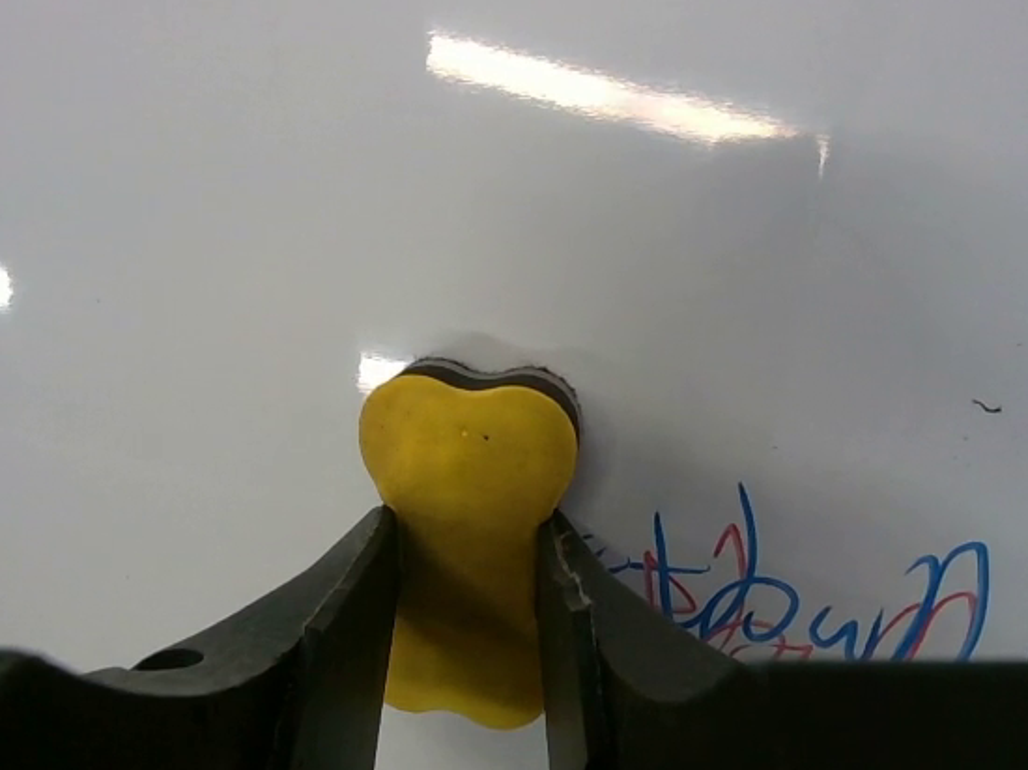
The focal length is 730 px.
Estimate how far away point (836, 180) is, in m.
0.137
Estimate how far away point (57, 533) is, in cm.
19.0
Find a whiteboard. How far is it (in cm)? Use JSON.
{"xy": [785, 219], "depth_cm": 13.6}
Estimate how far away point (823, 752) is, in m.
0.032
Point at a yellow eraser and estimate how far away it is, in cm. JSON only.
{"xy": [470, 453], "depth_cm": 13.1}
